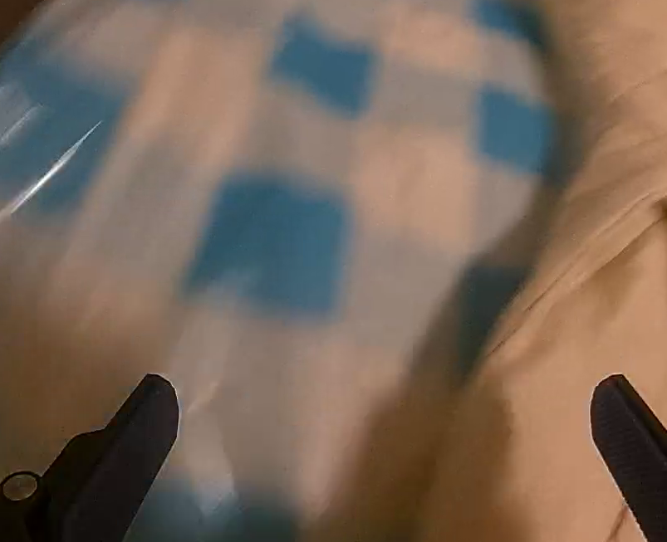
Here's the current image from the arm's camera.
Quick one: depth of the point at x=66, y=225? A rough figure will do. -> 131mm.
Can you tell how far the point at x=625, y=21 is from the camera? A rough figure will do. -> 221mm.
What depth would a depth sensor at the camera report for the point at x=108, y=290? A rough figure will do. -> 134mm.
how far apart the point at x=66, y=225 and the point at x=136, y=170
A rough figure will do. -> 30mm.
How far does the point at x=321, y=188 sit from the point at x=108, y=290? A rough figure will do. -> 82mm.
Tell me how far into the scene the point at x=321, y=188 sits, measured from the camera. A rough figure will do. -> 179mm.
